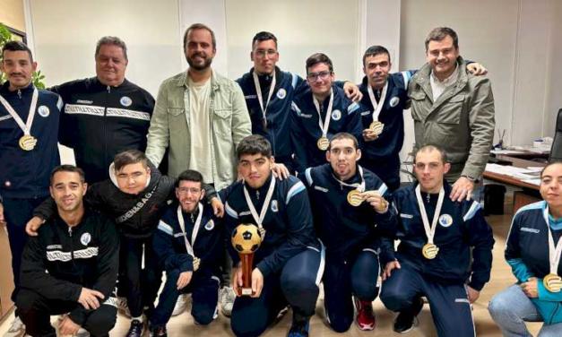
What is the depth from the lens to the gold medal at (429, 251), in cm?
263.1
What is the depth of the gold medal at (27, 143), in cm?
266.6
